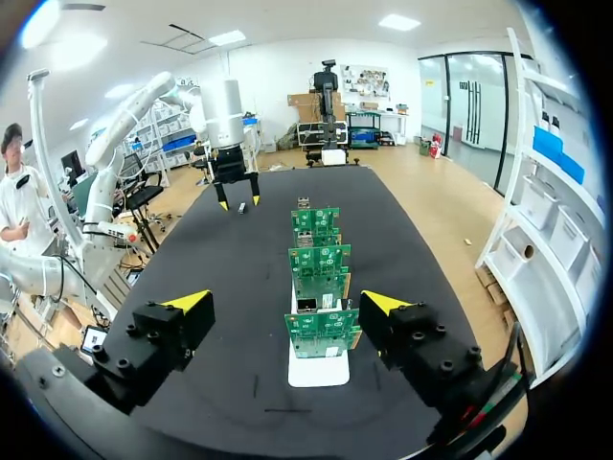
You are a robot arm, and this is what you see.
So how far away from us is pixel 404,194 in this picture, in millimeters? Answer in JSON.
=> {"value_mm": 2053}
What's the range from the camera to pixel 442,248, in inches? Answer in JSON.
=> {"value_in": 51.3}
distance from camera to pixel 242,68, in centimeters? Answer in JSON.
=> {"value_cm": 299.8}
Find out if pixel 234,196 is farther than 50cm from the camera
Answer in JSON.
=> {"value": true}
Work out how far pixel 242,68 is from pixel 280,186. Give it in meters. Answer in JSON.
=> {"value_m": 3.804}
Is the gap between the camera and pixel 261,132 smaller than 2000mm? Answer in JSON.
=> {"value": false}
